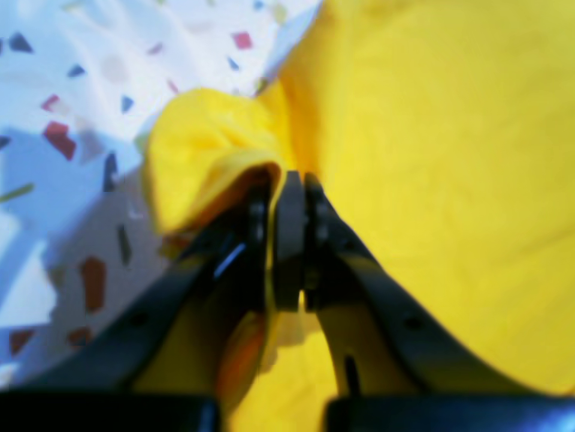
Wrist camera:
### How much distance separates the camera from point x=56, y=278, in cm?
12 centimeters

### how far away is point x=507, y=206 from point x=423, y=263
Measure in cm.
6 centimeters

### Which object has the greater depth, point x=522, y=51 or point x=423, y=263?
Point x=522, y=51

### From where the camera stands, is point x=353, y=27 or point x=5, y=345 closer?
Point x=5, y=345

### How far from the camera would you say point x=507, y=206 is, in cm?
18 centimeters

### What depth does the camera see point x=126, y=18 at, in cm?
14 centimeters

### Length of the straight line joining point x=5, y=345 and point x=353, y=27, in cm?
21 centimeters

